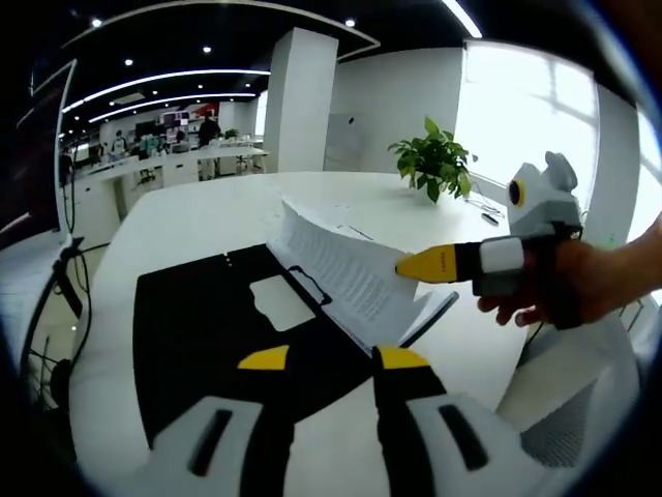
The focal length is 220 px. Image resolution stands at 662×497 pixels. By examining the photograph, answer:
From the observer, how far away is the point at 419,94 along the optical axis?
2.190 meters

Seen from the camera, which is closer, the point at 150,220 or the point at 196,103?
the point at 150,220

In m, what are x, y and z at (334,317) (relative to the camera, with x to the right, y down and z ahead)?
(0.002, 0.088, 0.270)

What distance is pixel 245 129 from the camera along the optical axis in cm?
581.4

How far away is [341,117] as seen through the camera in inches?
125.76

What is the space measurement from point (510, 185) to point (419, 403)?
19.9 centimetres

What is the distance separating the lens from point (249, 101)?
17.868 feet

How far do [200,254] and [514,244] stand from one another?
18.11 inches

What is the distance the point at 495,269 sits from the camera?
11.5cm

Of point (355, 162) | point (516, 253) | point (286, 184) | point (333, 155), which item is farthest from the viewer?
point (333, 155)

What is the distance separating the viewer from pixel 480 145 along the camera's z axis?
184.7 centimetres

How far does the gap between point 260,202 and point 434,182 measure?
0.672m

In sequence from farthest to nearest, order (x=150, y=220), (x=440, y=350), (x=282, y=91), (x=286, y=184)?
(x=282, y=91), (x=286, y=184), (x=150, y=220), (x=440, y=350)

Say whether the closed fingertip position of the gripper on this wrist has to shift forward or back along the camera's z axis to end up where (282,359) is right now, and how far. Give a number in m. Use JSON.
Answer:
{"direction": "back", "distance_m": 0.026}

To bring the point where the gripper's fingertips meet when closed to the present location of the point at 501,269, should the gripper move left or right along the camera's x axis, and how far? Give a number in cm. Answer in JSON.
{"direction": "right", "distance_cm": 10.8}

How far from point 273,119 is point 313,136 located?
24.50 inches

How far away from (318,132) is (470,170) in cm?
208.1

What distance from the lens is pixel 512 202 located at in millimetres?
150

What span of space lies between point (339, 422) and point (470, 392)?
16.0 centimetres

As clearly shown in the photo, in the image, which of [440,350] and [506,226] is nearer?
[440,350]

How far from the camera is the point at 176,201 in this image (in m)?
0.613

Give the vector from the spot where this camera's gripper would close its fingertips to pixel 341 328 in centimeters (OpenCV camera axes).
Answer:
(0.7, 4.1, 14.3)

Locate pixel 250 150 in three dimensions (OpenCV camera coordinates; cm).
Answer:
(-101.0, -120.0, 234.3)

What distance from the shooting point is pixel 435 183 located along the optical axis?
2.594ft

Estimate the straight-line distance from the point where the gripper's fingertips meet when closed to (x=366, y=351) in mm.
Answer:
130

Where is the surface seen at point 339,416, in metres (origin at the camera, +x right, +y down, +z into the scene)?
(0.006, 0.161, 0.164)

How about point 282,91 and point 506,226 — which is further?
point 282,91
